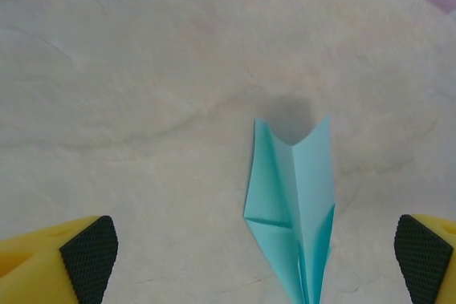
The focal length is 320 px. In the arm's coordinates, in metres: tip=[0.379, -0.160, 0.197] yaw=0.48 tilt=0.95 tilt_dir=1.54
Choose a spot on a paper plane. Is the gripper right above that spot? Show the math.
Paper plane: pixel (292, 212)
Where the gripper would land: (121, 226)
Error right in the picture ≈ 0.144 m
Error up in the picture ≈ 0.011 m
Picture right, in the arm's axes = (cos(yaw), sin(yaw)) = (cos(0.48), sin(0.48)) = (0.887, 0.462)
Picture up, in the arm's axes = (-sin(yaw), cos(yaw)) = (-0.462, 0.887)
Move = error right × picture right + error up × picture up = 0.144 × (0.887, 0.462) + 0.011 × (-0.462, 0.887) = (0.123, 0.076) m
Target = tip + move = (0.379, -0.160) + (0.123, 0.076) = (0.502, -0.084) m
Distance to move = √(0.123² + 0.076²) = 0.145 m
Lined up (within 0.02 m)? 0.145 ≥ 0.02, so no
